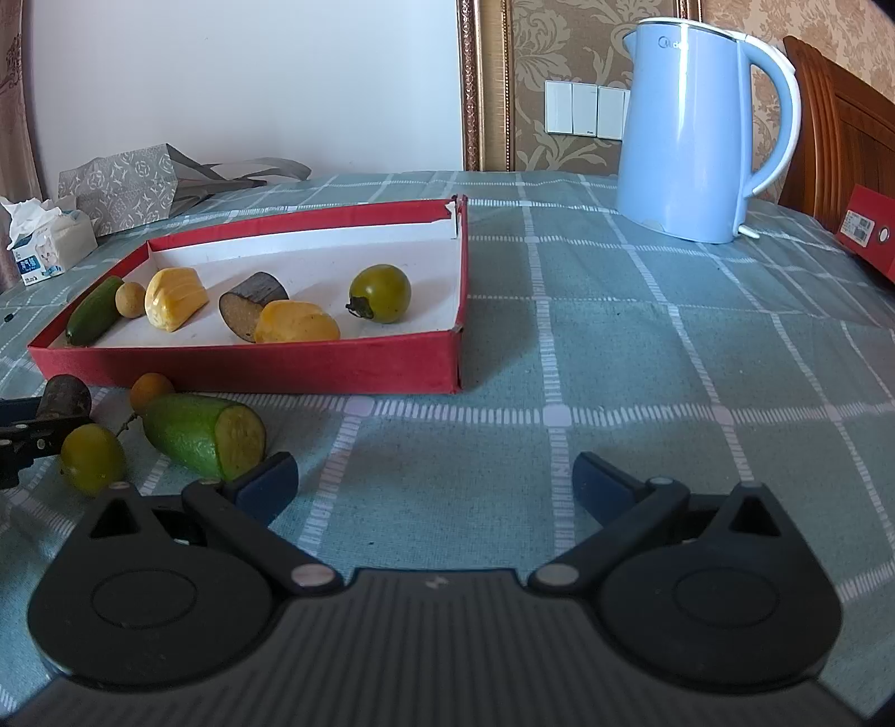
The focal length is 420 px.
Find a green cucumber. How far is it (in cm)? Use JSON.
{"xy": [210, 435], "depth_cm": 14.0}
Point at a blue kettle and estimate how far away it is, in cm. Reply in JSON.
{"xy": [688, 180], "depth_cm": 33.4}
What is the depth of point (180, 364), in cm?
18.8
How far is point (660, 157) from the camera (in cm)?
34.4
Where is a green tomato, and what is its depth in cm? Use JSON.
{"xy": [380, 288], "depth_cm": 22.4}
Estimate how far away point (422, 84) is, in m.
0.648
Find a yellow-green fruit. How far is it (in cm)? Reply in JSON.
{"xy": [91, 455], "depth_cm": 13.3}
